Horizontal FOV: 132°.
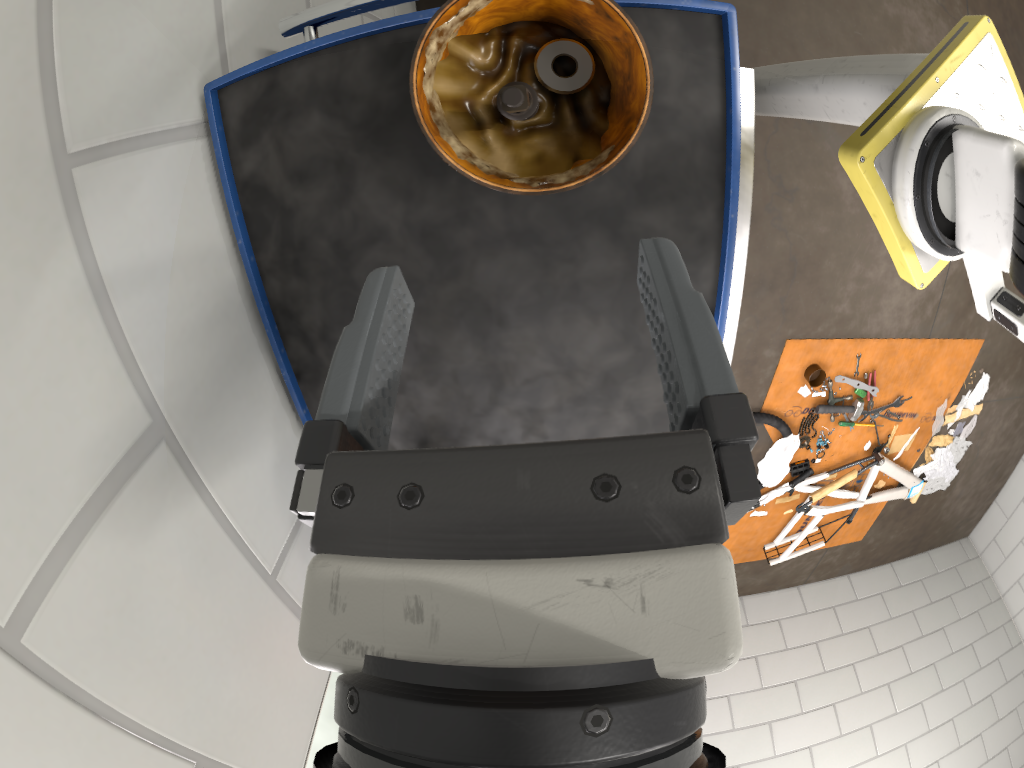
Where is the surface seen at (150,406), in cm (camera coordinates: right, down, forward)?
(-29.4, 1.8, 27.6)

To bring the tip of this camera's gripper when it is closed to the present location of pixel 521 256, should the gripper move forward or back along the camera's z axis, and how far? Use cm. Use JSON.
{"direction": "forward", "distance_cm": 24.2}

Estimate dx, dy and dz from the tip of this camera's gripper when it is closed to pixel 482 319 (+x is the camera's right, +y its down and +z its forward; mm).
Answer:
(-29, -26, 279)

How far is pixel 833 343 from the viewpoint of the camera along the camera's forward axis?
139.0 centimetres

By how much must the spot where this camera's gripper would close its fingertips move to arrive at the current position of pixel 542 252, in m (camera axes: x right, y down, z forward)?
(0.024, -0.079, 0.239)

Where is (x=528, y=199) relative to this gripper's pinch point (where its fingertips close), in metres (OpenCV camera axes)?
(0.011, -0.118, 0.214)

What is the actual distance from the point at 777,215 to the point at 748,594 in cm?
240.2

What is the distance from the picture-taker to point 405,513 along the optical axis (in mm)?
68

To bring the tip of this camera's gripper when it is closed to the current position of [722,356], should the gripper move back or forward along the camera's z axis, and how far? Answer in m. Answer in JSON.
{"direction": "back", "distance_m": 0.038}

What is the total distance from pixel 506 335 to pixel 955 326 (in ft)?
7.185

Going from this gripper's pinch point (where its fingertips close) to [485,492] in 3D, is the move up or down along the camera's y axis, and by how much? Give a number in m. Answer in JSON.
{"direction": "down", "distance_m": 0.050}

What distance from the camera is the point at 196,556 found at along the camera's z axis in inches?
12.09

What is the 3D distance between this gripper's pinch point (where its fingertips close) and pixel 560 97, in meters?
0.236

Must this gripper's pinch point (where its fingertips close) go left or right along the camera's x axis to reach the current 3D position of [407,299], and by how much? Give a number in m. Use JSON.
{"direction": "left", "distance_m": 0.033}

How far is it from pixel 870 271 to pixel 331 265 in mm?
1733

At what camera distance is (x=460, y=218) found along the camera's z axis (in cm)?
35.3

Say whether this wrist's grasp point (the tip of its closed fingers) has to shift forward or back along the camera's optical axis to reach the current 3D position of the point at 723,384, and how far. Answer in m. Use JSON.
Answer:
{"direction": "back", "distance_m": 0.042}

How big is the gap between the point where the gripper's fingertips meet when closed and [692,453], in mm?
79

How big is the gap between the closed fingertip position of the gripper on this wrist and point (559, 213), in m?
0.247

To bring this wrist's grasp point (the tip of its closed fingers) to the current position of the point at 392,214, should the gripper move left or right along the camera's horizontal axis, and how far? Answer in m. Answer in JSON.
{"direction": "left", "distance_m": 0.105}
